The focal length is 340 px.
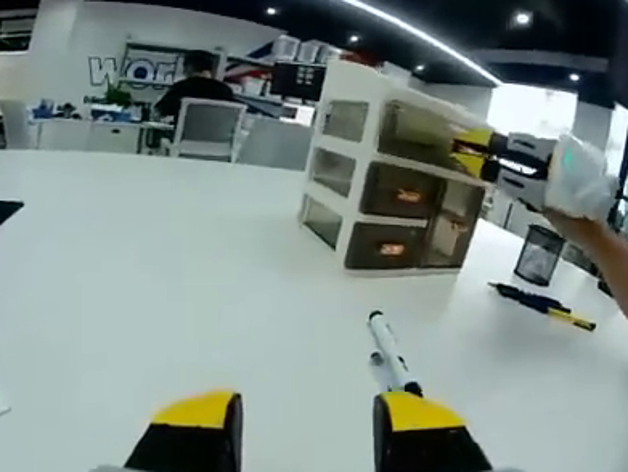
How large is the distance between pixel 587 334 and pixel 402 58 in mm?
6137

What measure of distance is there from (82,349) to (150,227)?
255 mm

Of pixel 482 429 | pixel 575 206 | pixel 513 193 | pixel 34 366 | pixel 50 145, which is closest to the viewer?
pixel 34 366

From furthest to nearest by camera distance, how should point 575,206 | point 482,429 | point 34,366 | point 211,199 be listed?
point 211,199 > point 575,206 > point 482,429 > point 34,366

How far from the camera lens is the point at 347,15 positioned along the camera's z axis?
4.26 metres

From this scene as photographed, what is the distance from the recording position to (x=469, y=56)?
14.238 ft

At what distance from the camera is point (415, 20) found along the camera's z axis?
3791 millimetres

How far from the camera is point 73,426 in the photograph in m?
0.13

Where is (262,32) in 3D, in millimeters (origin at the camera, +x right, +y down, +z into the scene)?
(-835, -3343, 4820)

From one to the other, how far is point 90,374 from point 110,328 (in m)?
0.05

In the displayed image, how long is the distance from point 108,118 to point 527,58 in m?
5.07

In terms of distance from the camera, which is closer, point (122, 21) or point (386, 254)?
point (386, 254)

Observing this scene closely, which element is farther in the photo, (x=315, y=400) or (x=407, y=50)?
(x=407, y=50)

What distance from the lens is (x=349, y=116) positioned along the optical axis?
405mm

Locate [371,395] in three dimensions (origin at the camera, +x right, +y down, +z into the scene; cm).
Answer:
(4.0, 11.0, 21.4)

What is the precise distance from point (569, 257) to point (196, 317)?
9.127 feet

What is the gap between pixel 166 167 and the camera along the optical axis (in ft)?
2.66

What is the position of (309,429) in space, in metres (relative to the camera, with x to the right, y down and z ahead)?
(-0.003, 0.113, 0.176)

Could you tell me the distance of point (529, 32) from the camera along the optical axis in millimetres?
3012

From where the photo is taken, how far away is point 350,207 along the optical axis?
1.267ft

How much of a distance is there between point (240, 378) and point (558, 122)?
556.5cm

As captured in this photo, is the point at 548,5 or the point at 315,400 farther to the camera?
the point at 548,5

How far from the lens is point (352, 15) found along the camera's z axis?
420.9 cm
